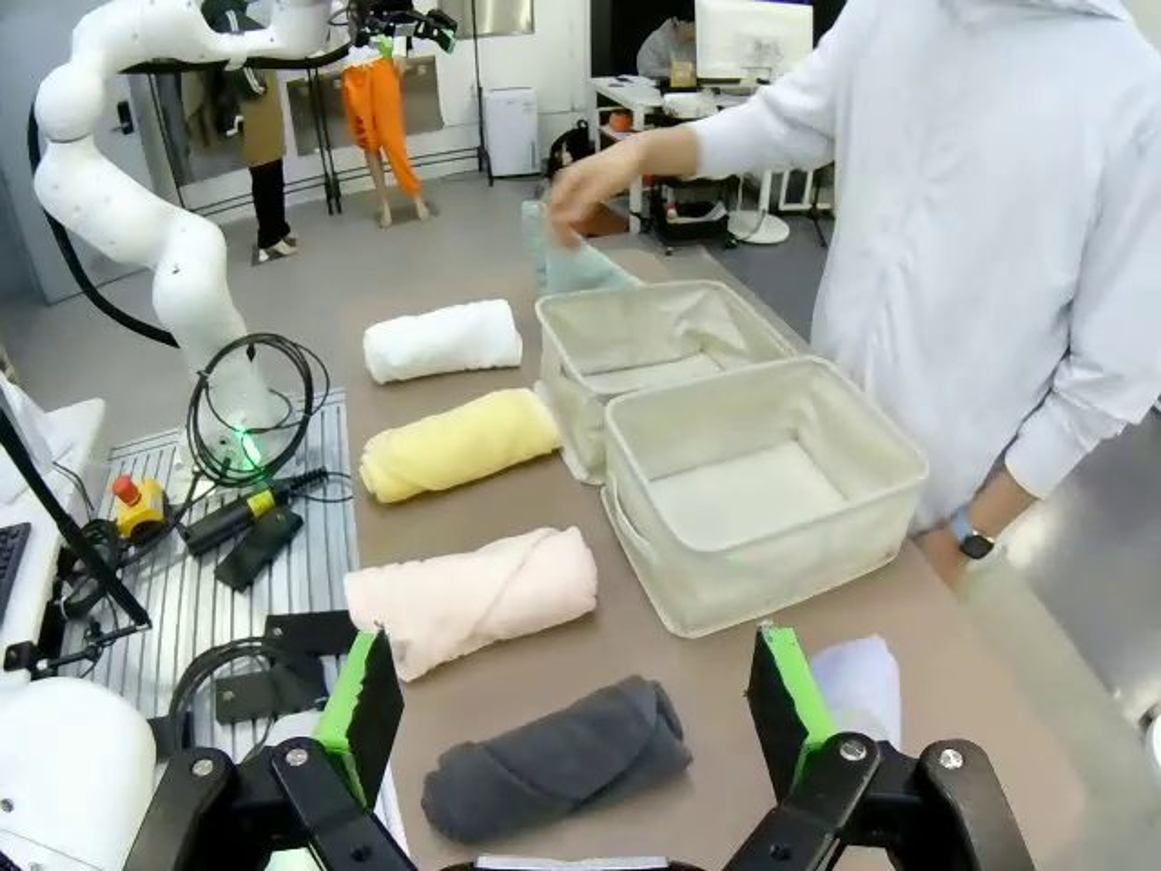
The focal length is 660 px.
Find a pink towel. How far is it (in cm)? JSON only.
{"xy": [441, 608], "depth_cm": 56.3}
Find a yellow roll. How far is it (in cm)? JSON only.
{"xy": [501, 430], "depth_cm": 75.1}
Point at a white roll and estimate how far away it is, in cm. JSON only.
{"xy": [461, 336], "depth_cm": 90.8}
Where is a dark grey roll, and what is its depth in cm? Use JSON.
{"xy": [606, 748], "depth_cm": 46.2}
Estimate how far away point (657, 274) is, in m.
1.16
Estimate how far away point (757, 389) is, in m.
0.73
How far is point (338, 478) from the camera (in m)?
0.99
